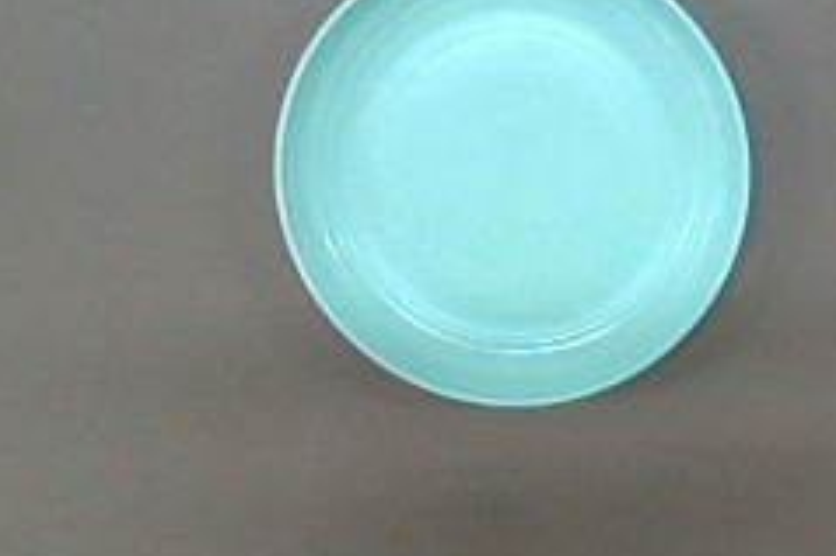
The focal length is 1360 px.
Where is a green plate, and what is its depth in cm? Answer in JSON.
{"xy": [515, 159], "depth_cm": 58.5}
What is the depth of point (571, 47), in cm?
57.5
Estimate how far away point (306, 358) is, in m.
0.609
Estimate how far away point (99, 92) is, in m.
0.586
